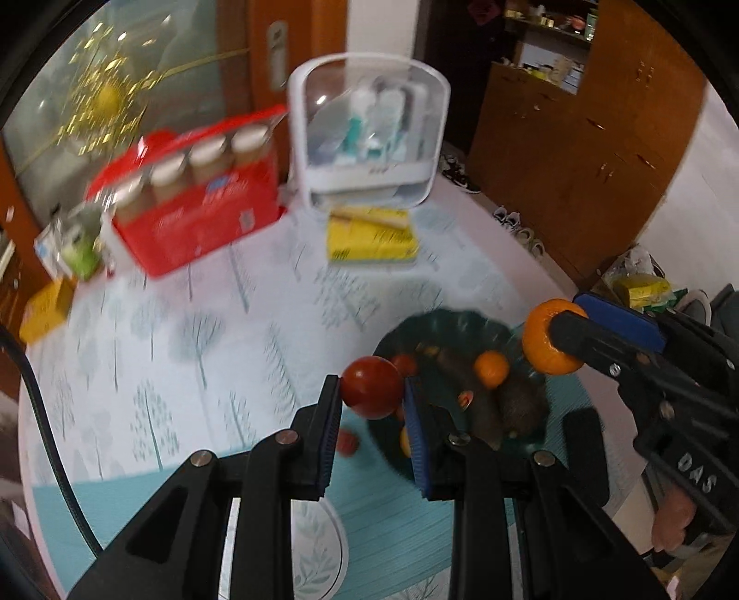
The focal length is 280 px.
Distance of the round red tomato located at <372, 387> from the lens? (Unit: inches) 4.4
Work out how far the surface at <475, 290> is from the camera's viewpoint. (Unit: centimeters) 42.7
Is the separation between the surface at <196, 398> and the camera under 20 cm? No.
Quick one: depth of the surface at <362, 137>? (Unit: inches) 16.5
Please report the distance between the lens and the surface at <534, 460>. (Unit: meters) 0.061
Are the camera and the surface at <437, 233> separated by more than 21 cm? Yes.
